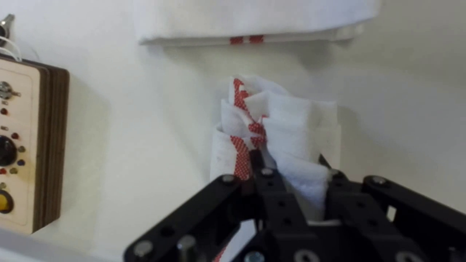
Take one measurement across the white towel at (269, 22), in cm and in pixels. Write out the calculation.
Physical span ~ 15.1 cm
Opposite edges: (134, 22), (361, 22)
Apparent span = 361 - 134 = 227 px
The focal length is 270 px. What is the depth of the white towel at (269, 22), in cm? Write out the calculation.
Depth = focal length * physical span / apparent span = 270 * 15.1 / 227 = 18.0 cm
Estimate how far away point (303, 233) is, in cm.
8.2
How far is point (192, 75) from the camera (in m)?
0.211
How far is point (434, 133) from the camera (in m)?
0.184
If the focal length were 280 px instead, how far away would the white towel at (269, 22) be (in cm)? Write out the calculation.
Depth = focal length * physical span / apparent span = 280 * 15.1 / 227 = 18.6 cm
